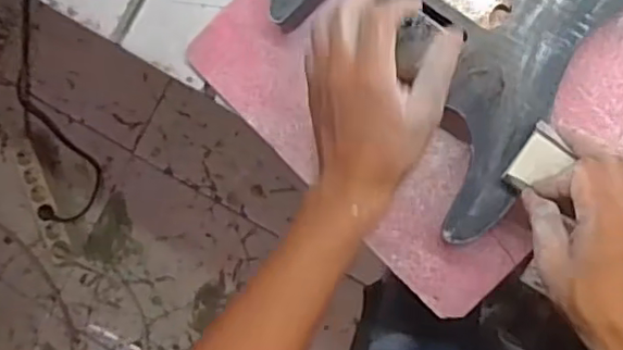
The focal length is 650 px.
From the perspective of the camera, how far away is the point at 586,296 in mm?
409

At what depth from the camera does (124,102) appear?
1504 millimetres

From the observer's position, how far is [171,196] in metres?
1.484

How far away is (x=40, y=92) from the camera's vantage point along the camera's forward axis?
155.2 centimetres

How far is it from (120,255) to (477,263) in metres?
1.131

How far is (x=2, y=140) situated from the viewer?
1.578 metres

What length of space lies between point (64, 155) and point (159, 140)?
22.7cm

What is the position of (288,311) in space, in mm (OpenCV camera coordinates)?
(-12, 83, 417)

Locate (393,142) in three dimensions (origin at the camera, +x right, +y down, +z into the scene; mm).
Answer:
(56, -22, 431)

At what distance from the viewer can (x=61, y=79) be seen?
1.540m

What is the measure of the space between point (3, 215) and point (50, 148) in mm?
195

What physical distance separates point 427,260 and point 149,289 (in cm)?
107.1

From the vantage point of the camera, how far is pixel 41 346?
156.2cm

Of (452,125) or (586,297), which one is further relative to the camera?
(452,125)

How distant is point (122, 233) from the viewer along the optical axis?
1527 millimetres

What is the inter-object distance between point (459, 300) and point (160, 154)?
3.463ft

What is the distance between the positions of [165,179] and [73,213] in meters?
0.219

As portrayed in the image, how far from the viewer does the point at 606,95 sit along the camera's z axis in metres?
0.508

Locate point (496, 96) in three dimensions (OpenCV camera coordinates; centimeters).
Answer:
(14.4, -6.1, 48.8)
